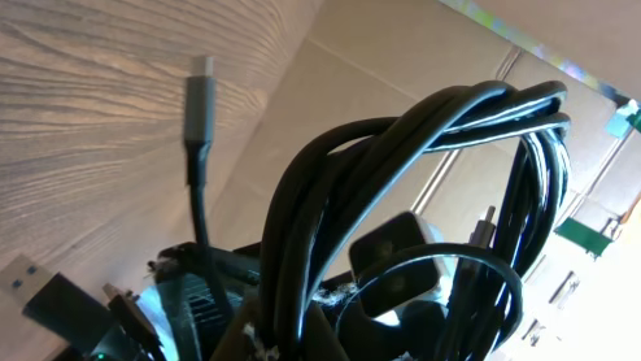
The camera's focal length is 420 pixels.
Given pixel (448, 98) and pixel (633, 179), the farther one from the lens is pixel (633, 179).
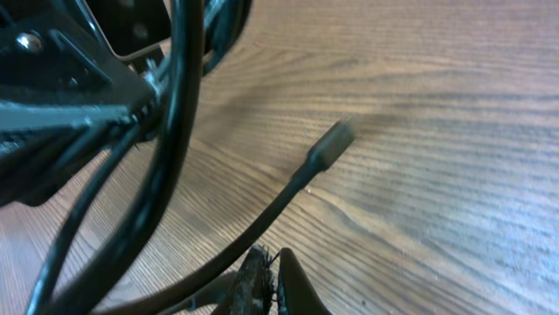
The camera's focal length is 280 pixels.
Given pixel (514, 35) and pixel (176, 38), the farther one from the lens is pixel (514, 35).
